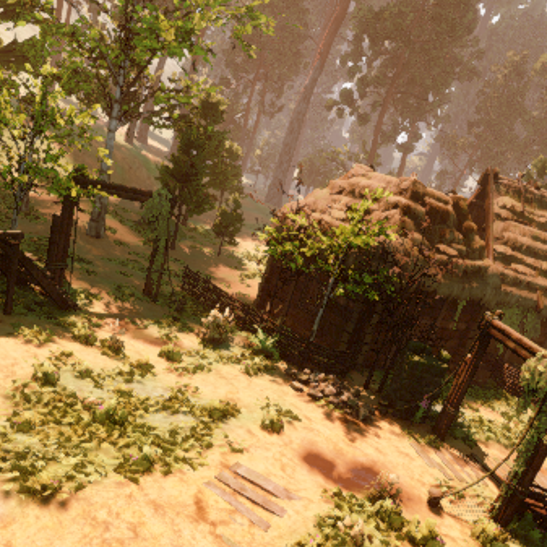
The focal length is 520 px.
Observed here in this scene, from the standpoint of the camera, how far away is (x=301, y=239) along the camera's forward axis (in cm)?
1833

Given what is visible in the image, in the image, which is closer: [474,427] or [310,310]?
[474,427]

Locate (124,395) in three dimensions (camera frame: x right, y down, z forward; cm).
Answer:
(-315, 260, 1066)

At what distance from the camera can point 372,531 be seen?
826 centimetres

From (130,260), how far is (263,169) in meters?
49.3

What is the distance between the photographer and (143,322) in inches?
641

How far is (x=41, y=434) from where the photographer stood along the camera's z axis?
845cm

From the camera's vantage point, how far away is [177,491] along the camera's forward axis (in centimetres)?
813

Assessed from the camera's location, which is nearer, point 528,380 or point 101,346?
point 528,380

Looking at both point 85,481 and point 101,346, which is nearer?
point 85,481

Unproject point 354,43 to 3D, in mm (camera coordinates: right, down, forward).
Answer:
(7863, -21633, 55182)

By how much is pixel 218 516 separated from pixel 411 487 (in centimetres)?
490

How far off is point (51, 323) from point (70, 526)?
7.63 meters

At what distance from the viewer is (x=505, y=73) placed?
201ft

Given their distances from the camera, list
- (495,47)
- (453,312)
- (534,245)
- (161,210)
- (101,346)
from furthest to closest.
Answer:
1. (495,47)
2. (534,245)
3. (453,312)
4. (161,210)
5. (101,346)

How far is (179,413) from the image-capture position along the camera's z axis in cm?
1083

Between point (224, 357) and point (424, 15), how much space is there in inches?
1956

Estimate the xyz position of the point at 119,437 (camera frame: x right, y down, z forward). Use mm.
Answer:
(-2848, 3043, 9191)

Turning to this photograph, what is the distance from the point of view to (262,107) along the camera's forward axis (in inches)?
2444

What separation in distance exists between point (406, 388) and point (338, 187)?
890cm

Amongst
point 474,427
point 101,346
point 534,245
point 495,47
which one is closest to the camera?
point 101,346

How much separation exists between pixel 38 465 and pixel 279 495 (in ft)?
13.4

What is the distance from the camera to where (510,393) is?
19537 millimetres
